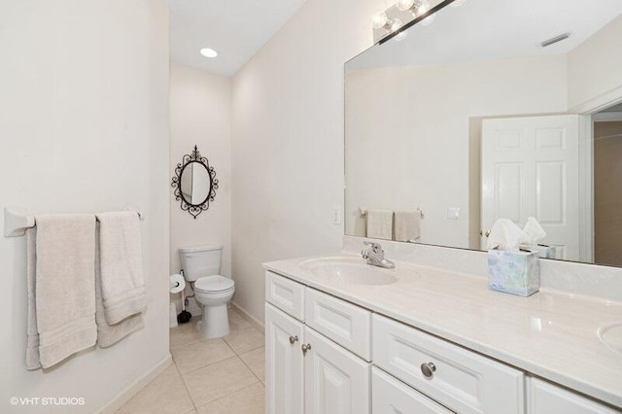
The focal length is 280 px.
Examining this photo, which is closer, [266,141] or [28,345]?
[28,345]

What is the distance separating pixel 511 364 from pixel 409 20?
147 cm

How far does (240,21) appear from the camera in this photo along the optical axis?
221cm

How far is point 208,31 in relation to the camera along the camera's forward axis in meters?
2.33

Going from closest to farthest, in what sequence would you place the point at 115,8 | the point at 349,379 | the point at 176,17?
1. the point at 349,379
2. the point at 115,8
3. the point at 176,17

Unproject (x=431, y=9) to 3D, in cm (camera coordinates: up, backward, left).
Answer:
(91, -129, -55)

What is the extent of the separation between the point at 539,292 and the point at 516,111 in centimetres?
65

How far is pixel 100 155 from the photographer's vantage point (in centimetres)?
153

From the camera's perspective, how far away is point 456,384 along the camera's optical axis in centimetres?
64

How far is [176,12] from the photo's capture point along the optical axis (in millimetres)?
2105

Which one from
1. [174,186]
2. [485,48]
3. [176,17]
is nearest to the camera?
[485,48]

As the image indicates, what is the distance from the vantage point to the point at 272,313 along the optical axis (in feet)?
4.27

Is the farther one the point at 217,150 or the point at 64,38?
the point at 217,150

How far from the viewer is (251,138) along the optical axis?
276cm

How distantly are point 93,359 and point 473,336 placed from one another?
182cm

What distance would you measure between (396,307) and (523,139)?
2.61ft

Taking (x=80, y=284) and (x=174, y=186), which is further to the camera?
(x=174, y=186)

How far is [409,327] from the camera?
2.43 feet

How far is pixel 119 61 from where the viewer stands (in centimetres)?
163

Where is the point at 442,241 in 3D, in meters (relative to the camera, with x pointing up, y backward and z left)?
(-0.16, -1.26, -0.59)

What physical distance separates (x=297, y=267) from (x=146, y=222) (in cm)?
117

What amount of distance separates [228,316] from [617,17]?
3.25 m

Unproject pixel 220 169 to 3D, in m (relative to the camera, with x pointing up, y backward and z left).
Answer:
(0.42, -3.12, 1.02)
